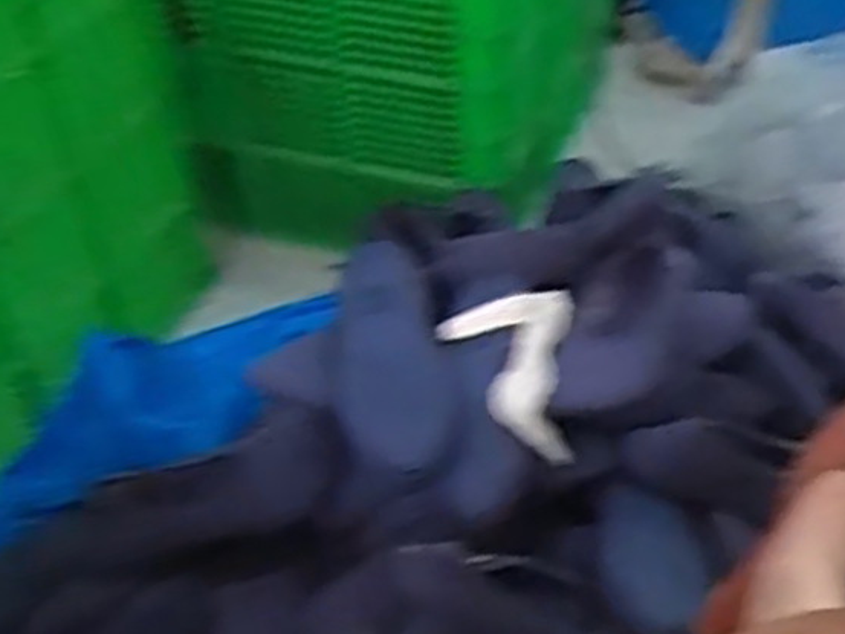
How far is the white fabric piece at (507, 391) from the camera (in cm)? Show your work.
Opposite edges: (550, 290), (551, 465)
Real size: about 15.5 cm
Apparent size = sqrt((551 - 550)^2 + (465 - 290)^2) = 175 px
Focal length: about 1110 px
Distance = focal length * real size / apparent size = 1110 * 15.5 / 175 = 98.3 cm
